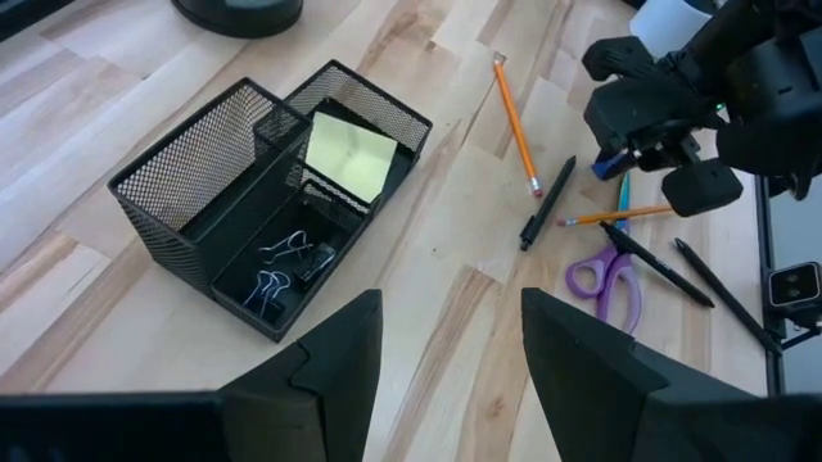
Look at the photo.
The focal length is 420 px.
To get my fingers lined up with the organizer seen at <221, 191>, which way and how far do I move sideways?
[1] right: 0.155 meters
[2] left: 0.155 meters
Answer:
2
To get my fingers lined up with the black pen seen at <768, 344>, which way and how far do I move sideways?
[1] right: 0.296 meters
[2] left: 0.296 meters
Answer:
1
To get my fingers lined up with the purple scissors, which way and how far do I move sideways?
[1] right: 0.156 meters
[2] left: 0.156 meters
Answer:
1
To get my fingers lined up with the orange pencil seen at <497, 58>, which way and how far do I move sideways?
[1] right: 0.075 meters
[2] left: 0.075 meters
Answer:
1
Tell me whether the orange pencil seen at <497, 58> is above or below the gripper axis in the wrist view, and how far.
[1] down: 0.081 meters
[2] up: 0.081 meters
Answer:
2
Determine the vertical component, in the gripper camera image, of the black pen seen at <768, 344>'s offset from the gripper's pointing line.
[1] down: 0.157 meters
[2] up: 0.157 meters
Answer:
1
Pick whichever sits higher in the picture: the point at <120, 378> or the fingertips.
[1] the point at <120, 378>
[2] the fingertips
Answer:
2
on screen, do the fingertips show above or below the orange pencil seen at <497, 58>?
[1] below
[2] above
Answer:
1
